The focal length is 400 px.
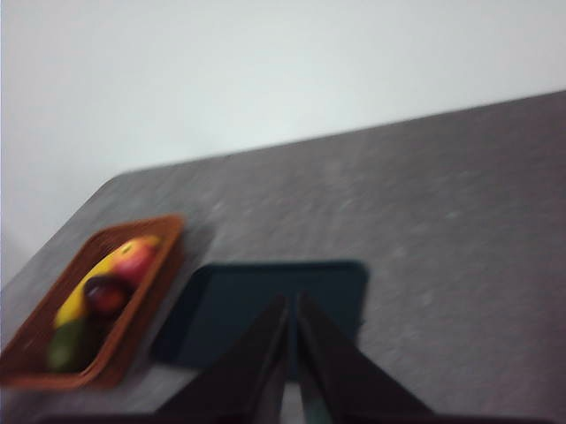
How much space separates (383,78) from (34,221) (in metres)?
1.126

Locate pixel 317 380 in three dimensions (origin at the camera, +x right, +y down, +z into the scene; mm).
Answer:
(6, 36, 84)

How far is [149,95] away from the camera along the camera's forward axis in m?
0.847

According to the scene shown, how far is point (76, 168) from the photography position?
3.443 feet

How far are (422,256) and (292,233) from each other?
0.652 feet

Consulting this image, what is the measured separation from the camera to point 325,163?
2.387 ft

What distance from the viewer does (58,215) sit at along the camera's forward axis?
119.0 cm

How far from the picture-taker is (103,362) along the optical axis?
1.487 ft

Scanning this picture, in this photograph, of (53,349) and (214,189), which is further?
(214,189)

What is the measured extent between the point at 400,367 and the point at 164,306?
0.345m

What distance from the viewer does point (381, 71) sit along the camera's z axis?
27.18 inches

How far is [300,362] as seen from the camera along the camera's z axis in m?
0.114

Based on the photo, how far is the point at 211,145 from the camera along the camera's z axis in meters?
0.900

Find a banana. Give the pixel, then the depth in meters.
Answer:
(71, 307), 0.574 meters

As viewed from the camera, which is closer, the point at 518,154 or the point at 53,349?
the point at 53,349

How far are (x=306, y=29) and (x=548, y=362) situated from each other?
1.902 feet

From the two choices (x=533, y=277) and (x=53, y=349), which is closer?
(x=533, y=277)

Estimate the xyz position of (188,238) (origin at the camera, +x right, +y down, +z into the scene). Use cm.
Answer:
(-17.7, 4.8, 69.6)
